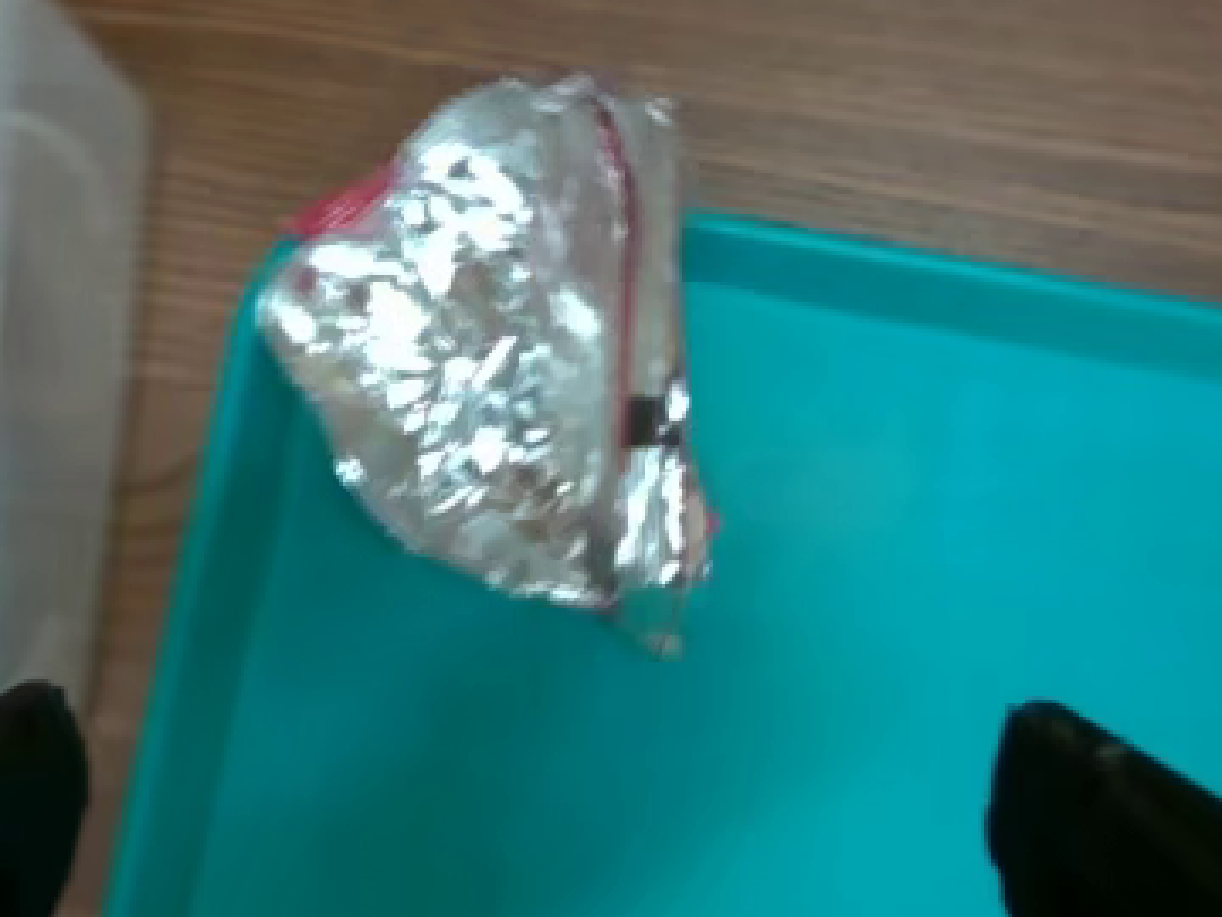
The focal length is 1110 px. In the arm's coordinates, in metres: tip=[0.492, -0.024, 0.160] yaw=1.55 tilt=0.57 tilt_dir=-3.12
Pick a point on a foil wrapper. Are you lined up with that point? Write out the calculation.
Foil wrapper: pixel (473, 300)
Going straight down, the gripper lands at: (549, 596)
Offset right in the picture ≈ -0.016 m
Offset up in the picture ≈ 0.059 m
Picture right, in the arm's axes = (cos(yaw), sin(yaw)) = (cos(1.55), sin(1.55)) = (0.021, 1.000)
Picture up, in the arm's axes = (-sin(yaw), cos(yaw)) = (-1.000, 0.021)
Move = offset right · picture right + offset up · picture up = -0.016 · (0.021, 1.000) + 0.059 · (-1.000, 0.021) = (-0.059, -0.015) m
Goal = tip + move = (0.492, -0.024) + (-0.059, -0.015) = (0.433, -0.039) m
Length of the move = √((-0.059)² + (-0.015)²) = 0.061 m
Lined up (within 0.02 m)? 0.061 ≥ 0.02, so no
